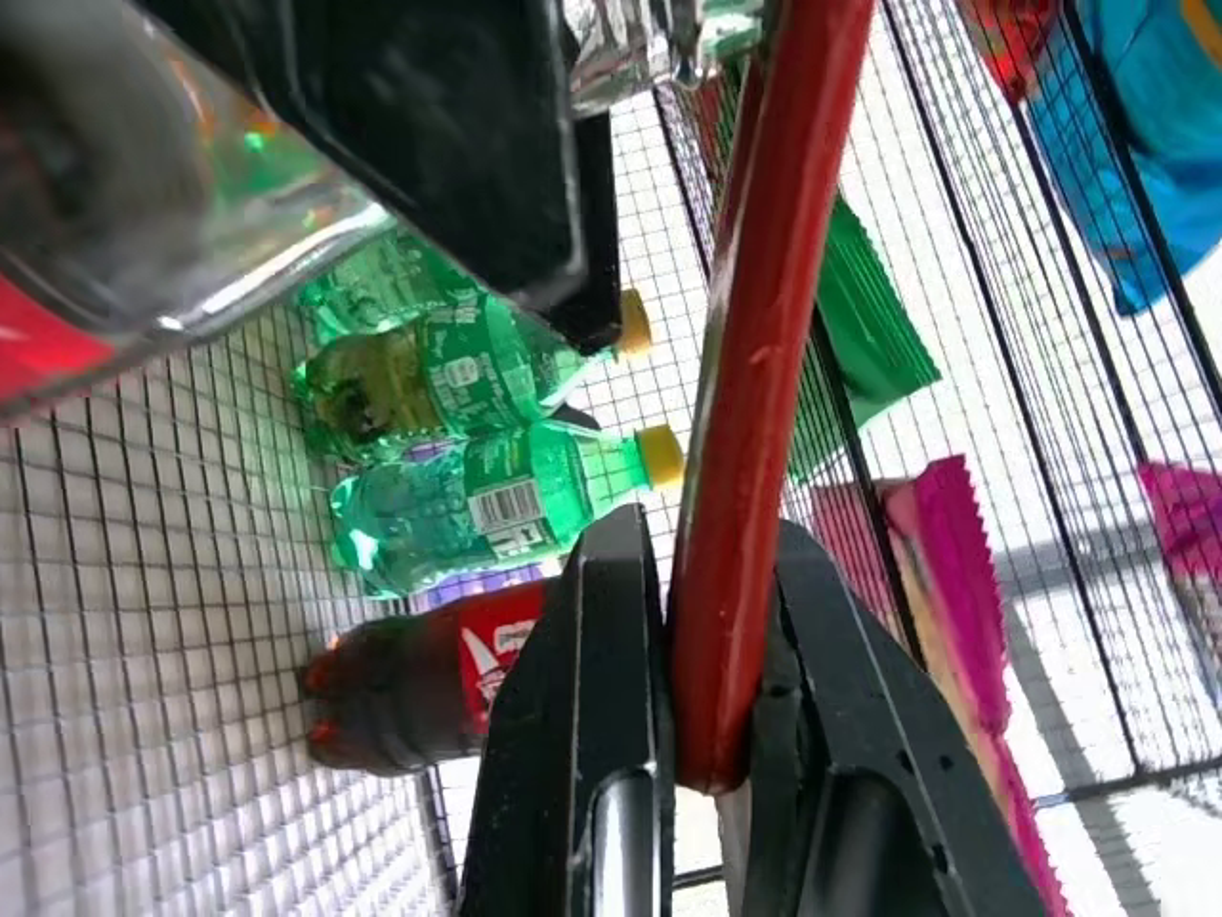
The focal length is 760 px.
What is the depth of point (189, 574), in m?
0.235
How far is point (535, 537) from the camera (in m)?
0.317
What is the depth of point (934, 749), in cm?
6.1
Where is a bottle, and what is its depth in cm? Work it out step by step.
Pixel: (503, 501)
Edge pixels: (491, 437), (523, 562)
Span in pixels = sqrt((523 - 491)^2 + (562 - 437)^2) = 129 px
Real span ≈ 5.5 cm
Distance = focal length * real span / span in pixels = 760 * 5.5 / 129 = 32.4 cm
